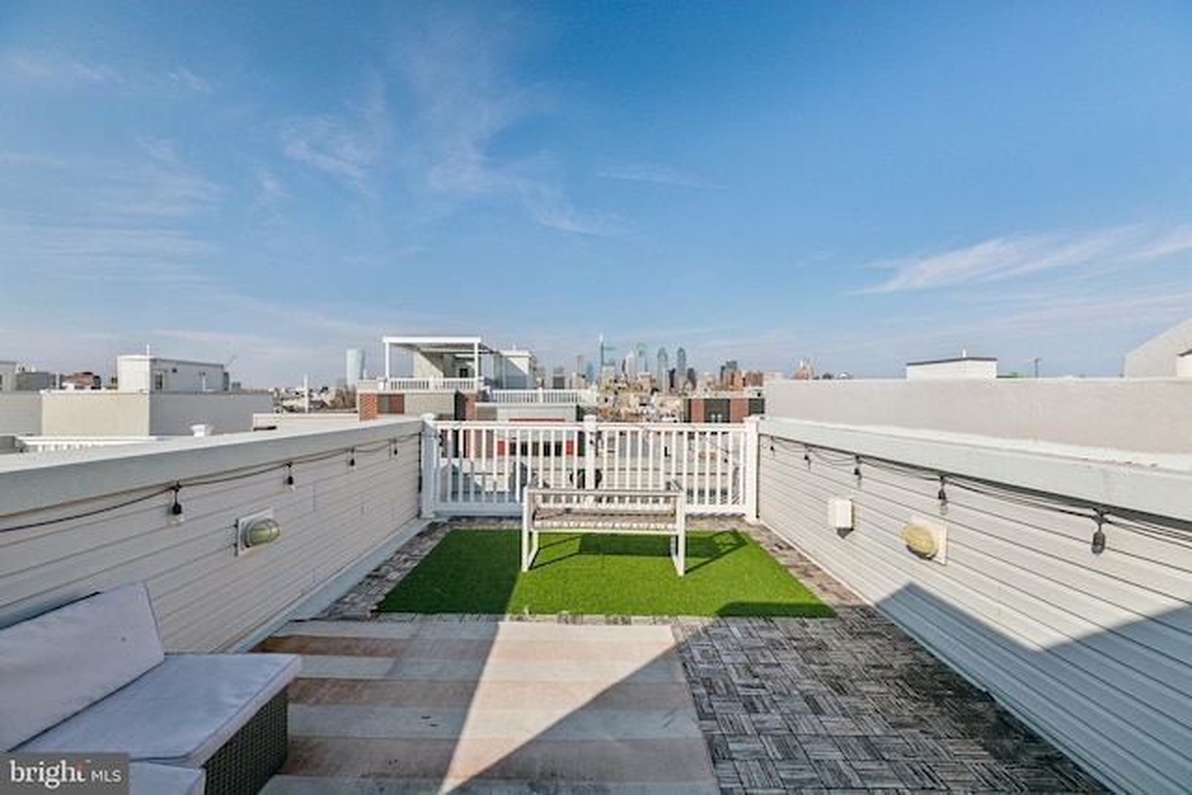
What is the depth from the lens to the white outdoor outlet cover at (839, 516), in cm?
409.8
